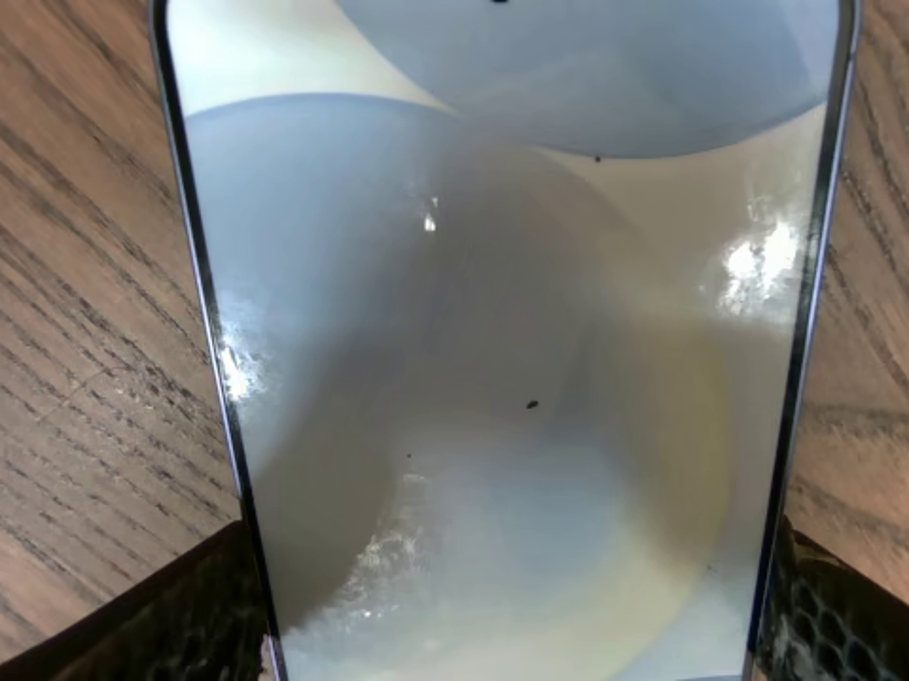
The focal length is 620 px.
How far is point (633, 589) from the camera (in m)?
0.091
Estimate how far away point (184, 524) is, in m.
0.097
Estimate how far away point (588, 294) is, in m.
0.078
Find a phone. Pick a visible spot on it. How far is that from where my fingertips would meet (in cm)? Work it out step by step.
Where the fingertips would meet: at (520, 559), depth ≈ 9.5 cm
Phone: at (506, 182), depth ≈ 7.4 cm
Forward = object depth − fingertip depth = 7.4 − 9.5 = -2.1 cm
Right of the fingertips ≈ -0.1 cm
Down from the fingertips ≈ -5.3 cm
Straight-line distance = √(forward² + right² + down²) = √((-2.1)² + (-0.1)² + (-5.3)²) = 5.7 cm
